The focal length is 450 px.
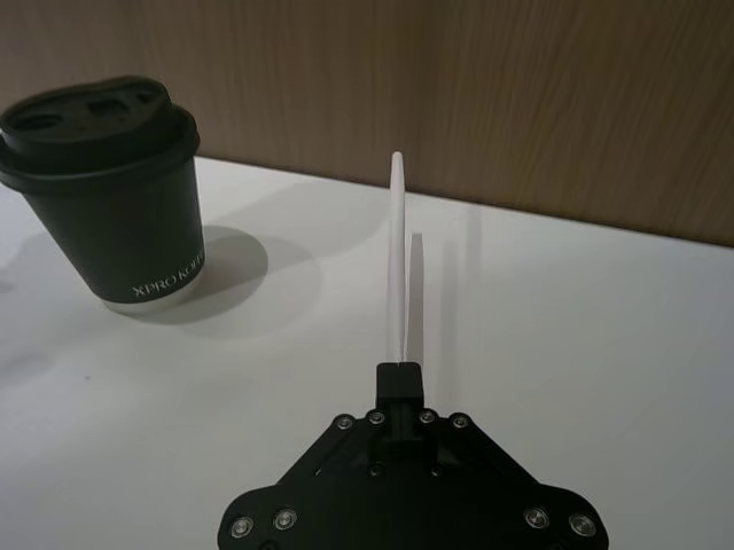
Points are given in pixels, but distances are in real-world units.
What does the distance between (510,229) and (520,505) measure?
0.846 ft

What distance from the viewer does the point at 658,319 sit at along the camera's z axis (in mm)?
269

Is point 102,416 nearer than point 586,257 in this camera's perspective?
Yes

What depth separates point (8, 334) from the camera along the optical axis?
0.24m

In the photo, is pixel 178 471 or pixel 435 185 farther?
pixel 435 185

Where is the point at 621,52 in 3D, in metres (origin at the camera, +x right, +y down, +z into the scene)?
(0.149, -0.131, 0.263)

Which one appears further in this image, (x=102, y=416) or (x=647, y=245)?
(x=647, y=245)

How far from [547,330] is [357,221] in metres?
0.15

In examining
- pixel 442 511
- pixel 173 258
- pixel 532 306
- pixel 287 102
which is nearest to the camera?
pixel 442 511

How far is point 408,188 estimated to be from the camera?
0.37 m

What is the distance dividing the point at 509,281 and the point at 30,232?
0.33 m

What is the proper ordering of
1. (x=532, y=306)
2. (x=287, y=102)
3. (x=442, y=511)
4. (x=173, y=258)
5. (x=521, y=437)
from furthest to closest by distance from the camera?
(x=287, y=102)
(x=532, y=306)
(x=173, y=258)
(x=521, y=437)
(x=442, y=511)

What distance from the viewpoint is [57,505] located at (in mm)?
175

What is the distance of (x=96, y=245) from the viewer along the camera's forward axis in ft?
0.70

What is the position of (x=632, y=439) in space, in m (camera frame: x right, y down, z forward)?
(0.123, 0.077, 0.208)

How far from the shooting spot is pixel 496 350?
0.25 m

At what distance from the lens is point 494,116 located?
1.012ft

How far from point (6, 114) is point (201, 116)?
18.9cm

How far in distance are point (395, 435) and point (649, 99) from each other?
0.872 feet

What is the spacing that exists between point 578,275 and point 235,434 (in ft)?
0.76

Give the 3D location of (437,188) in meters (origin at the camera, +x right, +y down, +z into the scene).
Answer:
(0.056, -0.068, 0.359)

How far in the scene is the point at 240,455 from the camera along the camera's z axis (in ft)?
0.64

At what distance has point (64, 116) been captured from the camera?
8.03 inches
